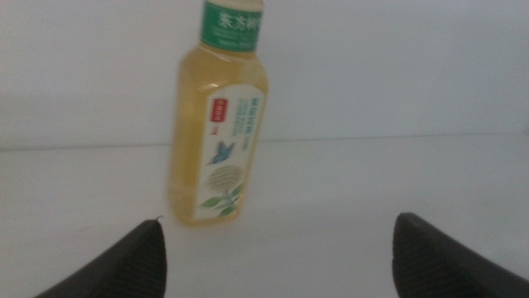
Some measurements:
### 0.4 m forward along the gripper axis — would that still leave it short of the tea bottle? (Y/N)
N

### Relative to my fingertips, how far to the side is the tea bottle?
Should be 0.036 m to the left.

